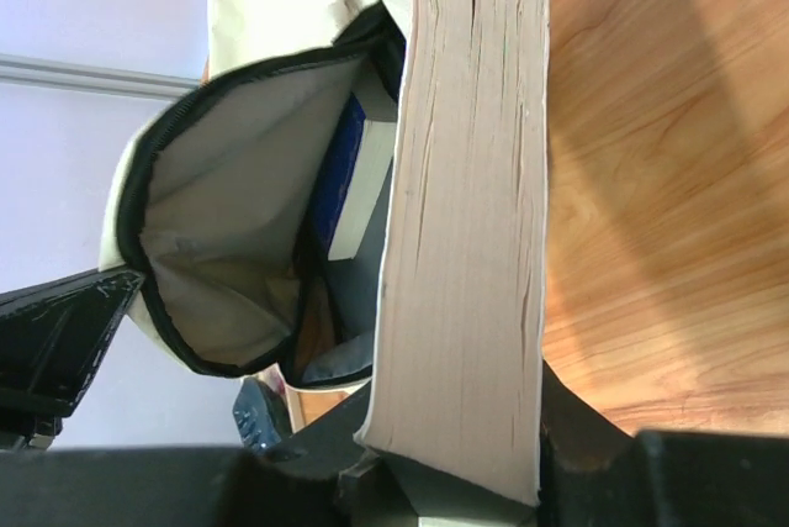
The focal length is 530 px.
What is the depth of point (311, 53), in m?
0.291
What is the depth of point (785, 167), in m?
0.193
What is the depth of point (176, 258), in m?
0.325
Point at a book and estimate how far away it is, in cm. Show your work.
Position in the image: (472, 222)
Endpoints: (387, 247), (543, 253)
Apparent span = sqrt((543 - 387)^2 + (253 - 247)^2) = 156 px
Real span: about 2.5 cm
Depth = focal length * real span / apparent span = 530 * 2.5 / 156 = 8.5 cm
